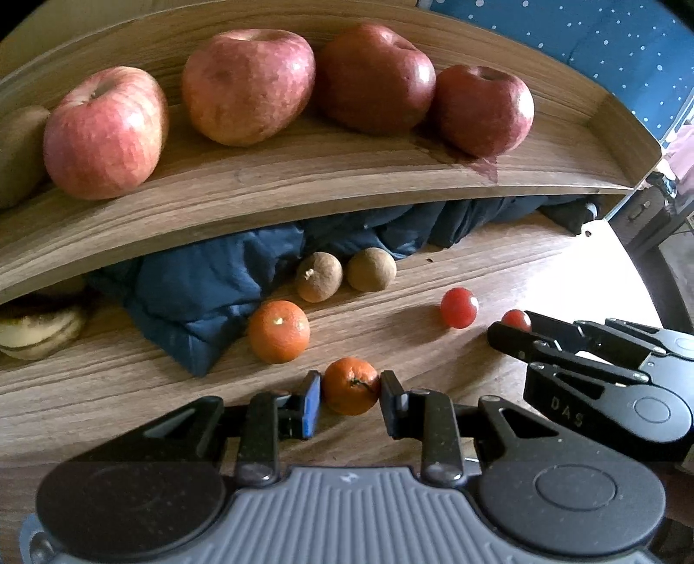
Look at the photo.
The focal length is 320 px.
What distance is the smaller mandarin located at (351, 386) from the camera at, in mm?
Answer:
138mm.
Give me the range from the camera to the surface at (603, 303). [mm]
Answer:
244mm.
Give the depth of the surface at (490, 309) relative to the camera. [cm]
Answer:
21.2cm.
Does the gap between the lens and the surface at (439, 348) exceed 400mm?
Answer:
No.
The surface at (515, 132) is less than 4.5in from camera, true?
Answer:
No.
